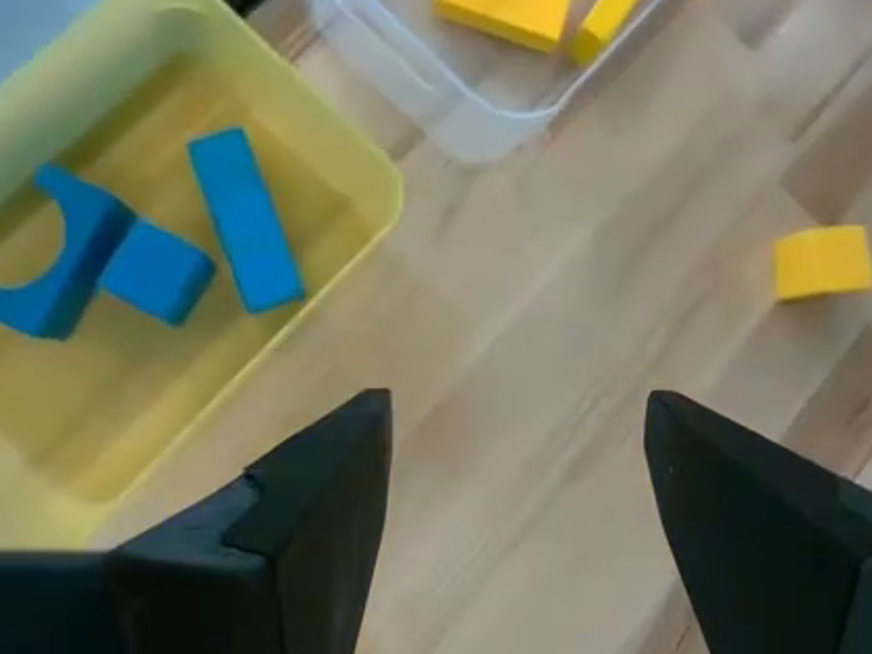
Q: To get rid of the yellow bin at 5,426 with a single half-width crop, which side should I cut away, right or left?
a: left
b: right
A: a
Q: After rotating the image 360 degrees, does the small blue cube at 158,273 appear to the left of the small yellow wooden cube at 823,256?
a: yes
b: no
A: a
